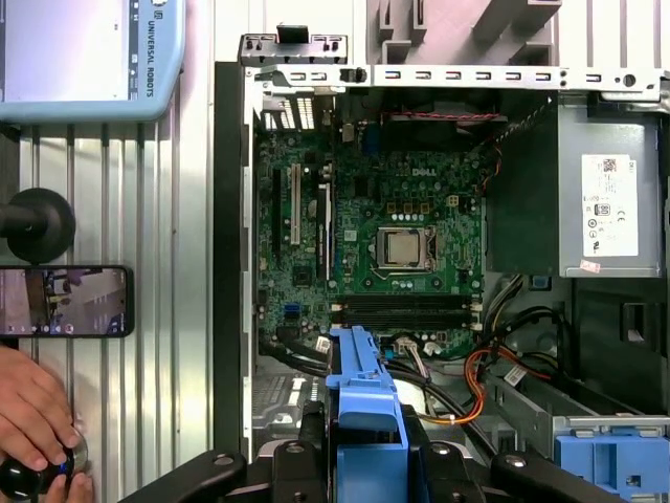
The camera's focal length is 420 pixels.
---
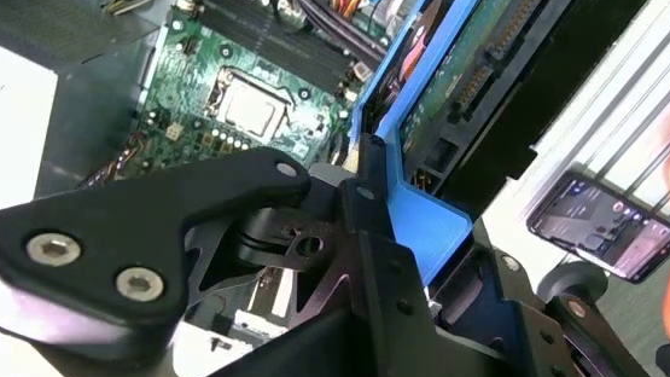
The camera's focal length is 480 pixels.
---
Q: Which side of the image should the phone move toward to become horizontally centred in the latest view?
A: left
